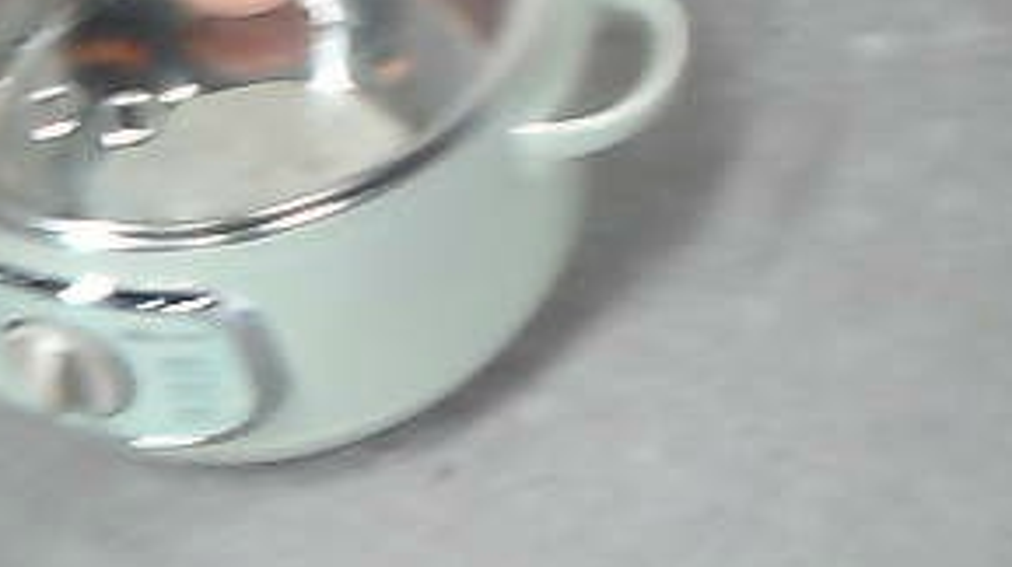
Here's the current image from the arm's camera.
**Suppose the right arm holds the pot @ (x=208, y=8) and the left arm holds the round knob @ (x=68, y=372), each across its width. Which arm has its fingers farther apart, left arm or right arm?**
right arm

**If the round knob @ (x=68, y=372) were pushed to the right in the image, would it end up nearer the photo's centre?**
yes

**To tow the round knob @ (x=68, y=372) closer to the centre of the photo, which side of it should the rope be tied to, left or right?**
right

